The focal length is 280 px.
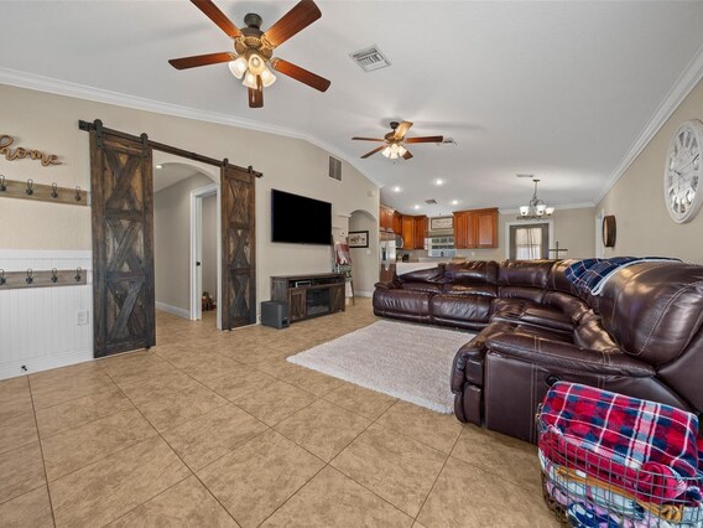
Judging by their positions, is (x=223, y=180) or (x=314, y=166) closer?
(x=223, y=180)

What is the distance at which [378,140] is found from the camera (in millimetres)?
4024

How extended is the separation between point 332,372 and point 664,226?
378 cm

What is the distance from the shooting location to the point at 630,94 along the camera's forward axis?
10.2 ft

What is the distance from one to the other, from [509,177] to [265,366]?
6.16 metres

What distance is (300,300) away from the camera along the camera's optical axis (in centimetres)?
453

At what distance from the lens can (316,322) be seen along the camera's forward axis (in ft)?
14.8

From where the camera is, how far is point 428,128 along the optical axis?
13.8ft

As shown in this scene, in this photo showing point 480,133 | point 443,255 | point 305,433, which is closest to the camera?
point 305,433

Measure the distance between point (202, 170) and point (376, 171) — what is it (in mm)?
3897

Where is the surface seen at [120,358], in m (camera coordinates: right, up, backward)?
(-2.44, -0.99, -2.81)

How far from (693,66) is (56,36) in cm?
520

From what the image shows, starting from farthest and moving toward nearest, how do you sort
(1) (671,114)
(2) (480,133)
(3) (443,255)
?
(3) (443,255) > (2) (480,133) > (1) (671,114)

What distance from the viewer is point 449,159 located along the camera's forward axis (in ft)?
17.8

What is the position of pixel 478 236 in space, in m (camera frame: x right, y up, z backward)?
(3.84, 0.86, -8.95)

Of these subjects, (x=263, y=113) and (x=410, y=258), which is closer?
(x=263, y=113)

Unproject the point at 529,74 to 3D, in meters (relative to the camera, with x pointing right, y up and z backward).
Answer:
(1.71, 1.84, -2.87)

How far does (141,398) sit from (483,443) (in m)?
2.37

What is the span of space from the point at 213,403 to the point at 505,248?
898 centimetres

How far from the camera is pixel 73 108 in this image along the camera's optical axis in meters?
2.65

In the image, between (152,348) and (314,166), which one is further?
(314,166)

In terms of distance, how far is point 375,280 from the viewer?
712cm

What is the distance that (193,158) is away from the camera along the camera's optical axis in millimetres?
3566
